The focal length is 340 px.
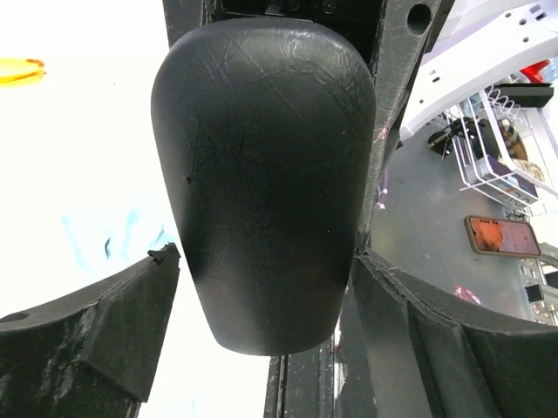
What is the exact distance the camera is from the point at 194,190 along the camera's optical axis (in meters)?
0.10

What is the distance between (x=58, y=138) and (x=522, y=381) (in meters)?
0.44

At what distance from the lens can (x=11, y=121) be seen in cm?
35.9

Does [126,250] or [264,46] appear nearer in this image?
[264,46]

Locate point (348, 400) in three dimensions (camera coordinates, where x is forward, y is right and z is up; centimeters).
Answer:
(39.7, 7.9, -22.0)

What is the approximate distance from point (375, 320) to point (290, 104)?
0.08 meters

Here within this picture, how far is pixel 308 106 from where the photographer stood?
3.32 inches

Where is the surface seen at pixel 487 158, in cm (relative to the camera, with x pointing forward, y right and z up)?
(63.9, 39.0, 10.3)

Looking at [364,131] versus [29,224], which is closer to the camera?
[364,131]

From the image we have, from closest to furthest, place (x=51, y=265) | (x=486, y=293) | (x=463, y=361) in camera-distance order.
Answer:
(x=463, y=361), (x=51, y=265), (x=486, y=293)

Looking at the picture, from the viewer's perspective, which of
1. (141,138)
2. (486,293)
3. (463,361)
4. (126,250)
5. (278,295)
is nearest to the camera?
(463,361)

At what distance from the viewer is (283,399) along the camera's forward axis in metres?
0.36

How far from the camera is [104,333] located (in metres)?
0.09

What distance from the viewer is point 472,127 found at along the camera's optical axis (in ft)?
2.31

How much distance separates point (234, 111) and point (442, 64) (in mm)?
377

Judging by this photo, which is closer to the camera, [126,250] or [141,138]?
[126,250]

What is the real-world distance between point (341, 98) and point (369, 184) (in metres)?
0.04

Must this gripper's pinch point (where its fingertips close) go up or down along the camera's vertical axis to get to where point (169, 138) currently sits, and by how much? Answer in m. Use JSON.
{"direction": "up", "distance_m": 0.039}

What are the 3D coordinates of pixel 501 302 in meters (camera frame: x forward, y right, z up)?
(0.607, 0.396, -0.161)

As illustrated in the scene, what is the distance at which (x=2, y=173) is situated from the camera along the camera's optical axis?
0.33 meters

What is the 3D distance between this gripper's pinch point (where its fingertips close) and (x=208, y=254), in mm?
39

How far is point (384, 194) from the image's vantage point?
58.3 centimetres

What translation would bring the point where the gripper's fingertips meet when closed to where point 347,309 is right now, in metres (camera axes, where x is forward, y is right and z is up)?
(0.304, 0.094, -0.110)

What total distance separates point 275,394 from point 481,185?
577 mm

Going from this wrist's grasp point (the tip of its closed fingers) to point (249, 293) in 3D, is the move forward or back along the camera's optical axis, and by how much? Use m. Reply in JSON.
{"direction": "back", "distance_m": 0.029}

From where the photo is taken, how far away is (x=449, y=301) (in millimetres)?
87

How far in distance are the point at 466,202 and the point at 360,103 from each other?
0.70 m
